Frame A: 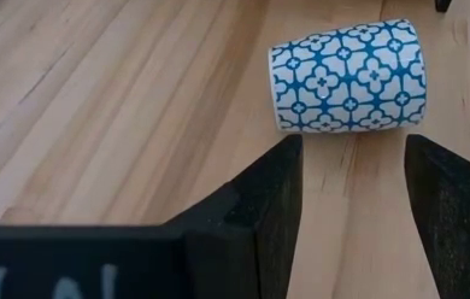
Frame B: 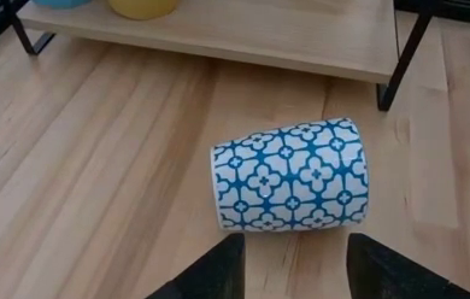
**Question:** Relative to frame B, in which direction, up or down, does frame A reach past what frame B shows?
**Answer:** Down.

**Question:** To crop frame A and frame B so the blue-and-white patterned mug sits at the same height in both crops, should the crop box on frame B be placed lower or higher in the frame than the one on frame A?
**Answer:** Lower.

